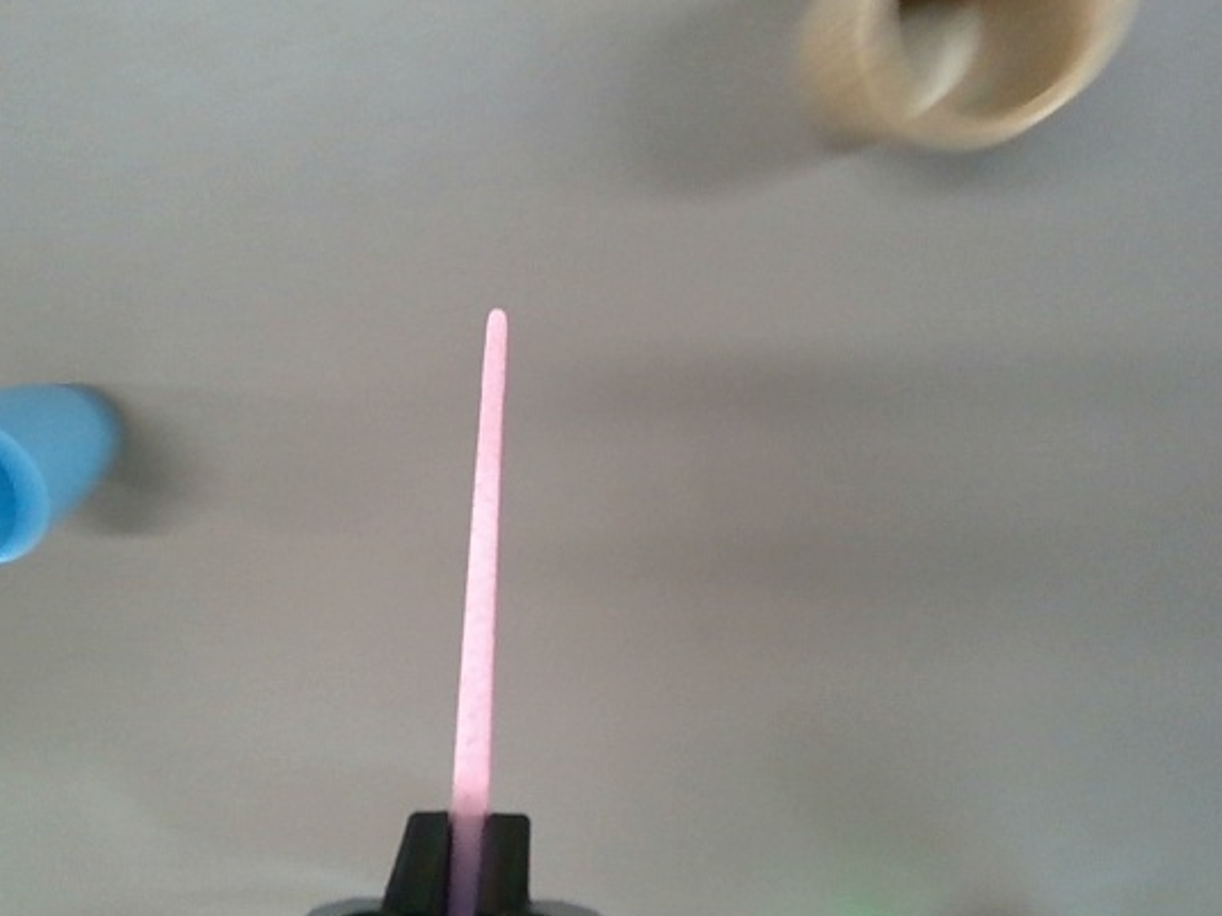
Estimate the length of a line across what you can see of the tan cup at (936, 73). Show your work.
Physical size ≈ 13.1 cm
Endpoints: (800, 73), (1097, 73)
Size in the image = 1097 − 800 = 297 px
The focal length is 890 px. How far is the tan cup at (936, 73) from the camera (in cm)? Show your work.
Distance = focal length × physical size ÷ size in the image = 890 × 13.1 ÷ 297 = 39.3 cm
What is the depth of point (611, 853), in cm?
63.1
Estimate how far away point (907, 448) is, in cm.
49.6
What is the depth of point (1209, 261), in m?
0.447
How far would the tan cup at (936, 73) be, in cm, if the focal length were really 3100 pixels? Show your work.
Distance = focal length × physical size ÷ size in the image = 3100 × 13.1 ÷ 297 = 136.7 cm
